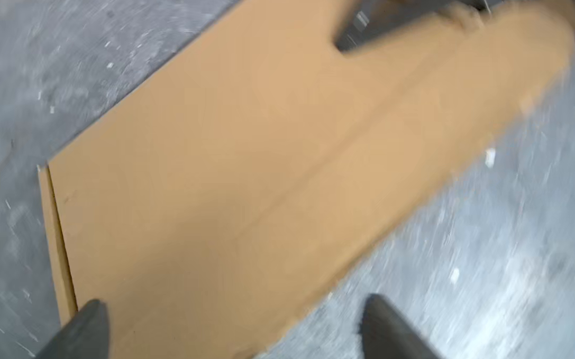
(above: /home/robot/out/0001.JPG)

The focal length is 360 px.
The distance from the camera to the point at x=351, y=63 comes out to 22.2 cm.
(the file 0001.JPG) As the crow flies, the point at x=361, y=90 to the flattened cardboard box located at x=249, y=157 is 7.5 cm.
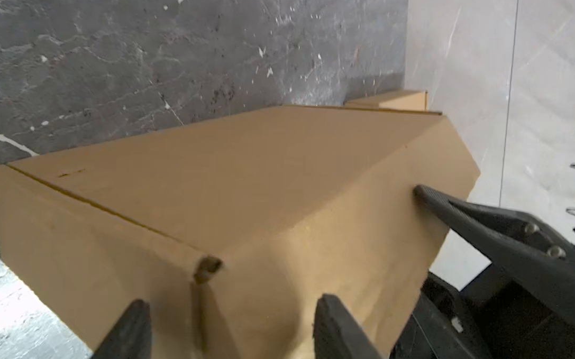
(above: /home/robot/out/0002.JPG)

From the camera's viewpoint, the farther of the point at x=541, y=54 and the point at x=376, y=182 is the point at x=541, y=54.
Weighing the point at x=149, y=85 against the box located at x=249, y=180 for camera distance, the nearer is the box located at x=249, y=180.
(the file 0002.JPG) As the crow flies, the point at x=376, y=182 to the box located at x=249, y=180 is 5.7 cm.
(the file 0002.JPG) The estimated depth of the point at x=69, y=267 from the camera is 12.5 cm.
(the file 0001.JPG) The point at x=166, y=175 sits 22.3 cm from the camera.
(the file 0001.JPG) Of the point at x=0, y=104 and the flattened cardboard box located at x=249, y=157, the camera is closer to the flattened cardboard box located at x=249, y=157.
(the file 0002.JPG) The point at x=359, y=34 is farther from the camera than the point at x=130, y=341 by 45.8 cm.
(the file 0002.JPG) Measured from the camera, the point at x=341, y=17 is 48.3 cm away.
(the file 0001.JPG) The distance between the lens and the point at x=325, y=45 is 23.7 cm.
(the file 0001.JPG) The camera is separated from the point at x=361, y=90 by 21.0 cm.
